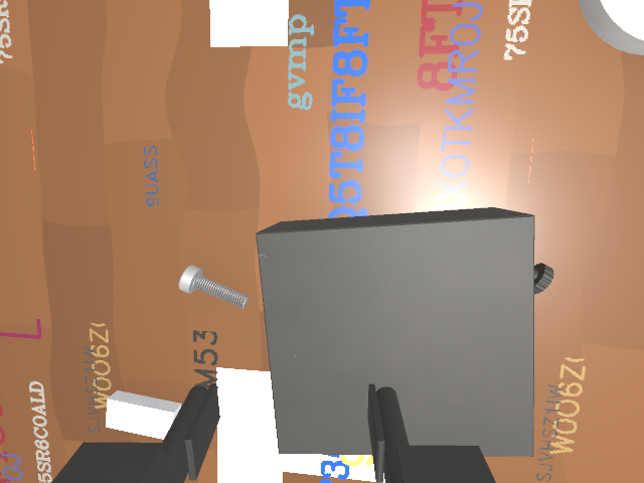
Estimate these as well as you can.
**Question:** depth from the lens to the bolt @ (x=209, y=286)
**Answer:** ~262 mm

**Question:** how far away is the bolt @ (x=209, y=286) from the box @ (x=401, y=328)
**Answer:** ~135 mm

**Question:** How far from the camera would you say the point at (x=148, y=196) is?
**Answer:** ~271 mm

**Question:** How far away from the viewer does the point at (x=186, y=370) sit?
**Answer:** ~288 mm

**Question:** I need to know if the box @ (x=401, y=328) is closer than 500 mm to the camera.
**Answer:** Yes

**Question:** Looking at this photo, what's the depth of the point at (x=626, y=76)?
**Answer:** ~225 mm

